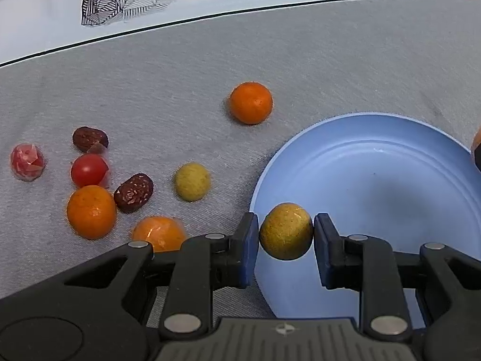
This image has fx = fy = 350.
Operator: Between the round orange fruit at (92,211) and the small round yellow fruit at (286,233), which is tinier in actual size?
A) the small round yellow fruit
B) the round orange fruit
Robot: A
Operator: With the plate at (391,177) as the destination, does the small round yellow fruit at (286,233) travel closer to the camera or farther from the camera?
A) farther
B) closer
Robot: A
Operator: From the camera's view, to reach the glossy red cherry tomato at (89,169), which way must the plate at (391,177) travel horizontally?
A) right
B) left
Robot: B
Operator: To land on the glossy red cherry tomato at (89,169), should the small round yellow fruit at (286,233) move up or down on screen?
A) up
B) down
Robot: A
Operator: Pretend the robot grabs the small round yellow fruit at (286,233) and brings it to the round orange fruit at (92,211). Does the gripper carry it left or right in the frame?
A) left
B) right
Robot: A
Operator: Thinking about the glossy red cherry tomato at (89,169), would the small round yellow fruit at (286,233) need to go farther away from the camera or closer to the camera to end up in the same spot?
A) closer
B) farther
Robot: B
